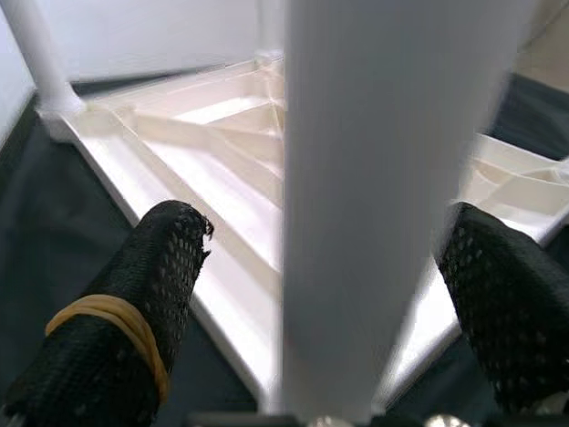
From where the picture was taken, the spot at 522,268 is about 6.9 cm away.
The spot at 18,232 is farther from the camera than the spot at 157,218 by 24.3 cm.
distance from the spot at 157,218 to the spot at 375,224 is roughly 4.9 cm
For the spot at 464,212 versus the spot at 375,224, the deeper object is the spot at 464,212.
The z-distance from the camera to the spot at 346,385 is 9.3 cm.
